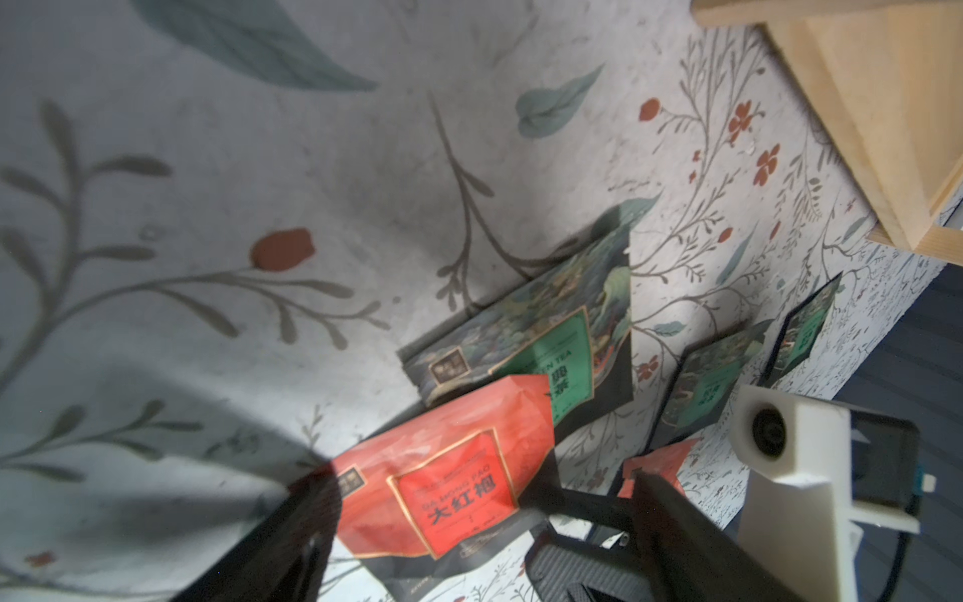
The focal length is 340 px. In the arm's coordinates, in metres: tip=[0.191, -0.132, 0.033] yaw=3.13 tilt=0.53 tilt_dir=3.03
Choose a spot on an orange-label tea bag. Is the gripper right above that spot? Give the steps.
Orange-label tea bag: pixel (447, 470)
Spot straight below the gripper: (453, 442)
Offset right in the picture ≈ -0.002 m
Offset up in the picture ≈ -0.011 m
Picture right, in the arm's axes = (cos(yaw), sin(yaw)) = (cos(3.13), sin(3.13)) = (-1.000, 0.012)
Picture up, in the arm's axes = (-sin(yaw), cos(yaw)) = (-0.012, -1.000)
Move = offset right × picture right + offset up × picture up = -0.002 × (-1.000, 0.012) + (-0.011) × (-0.012, -1.000) = (0.002, 0.011) m
Goal = tip + move = (0.191, -0.132) + (0.002, 0.011) = (0.193, -0.121) m
Distance to move = √(0.002² + 0.011²) = 0.011 m
Lined up (within 0.02 m)? 0.011 < 0.02, so yes
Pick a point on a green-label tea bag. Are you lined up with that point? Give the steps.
Green-label tea bag: pixel (525, 339)
Spot straight below the gripper: (453, 442)
Offset right in the picture ≈ 0.027 m
Offset up in the picture ≈ 0.029 m
Picture right, in the arm's axes = (cos(yaw), sin(yaw)) = (cos(3.13), sin(3.13)) = (-1.000, 0.012)
Picture up, in the arm's axes = (-sin(yaw), cos(yaw)) = (-0.012, -1.000)
Move = offset right × picture right + offset up × picture up = 0.027 × (-1.000, 0.012) + 0.029 × (-0.012, -1.000) = (-0.027, -0.029) m
Goal = tip + move = (0.191, -0.132) + (-0.027, -0.029) = (0.164, -0.161) m
Distance to move = √((-0.027)² + (-0.029)²) = 0.040 m
Lined up (within 0.02 m)? 0.040 ≥ 0.02, so no
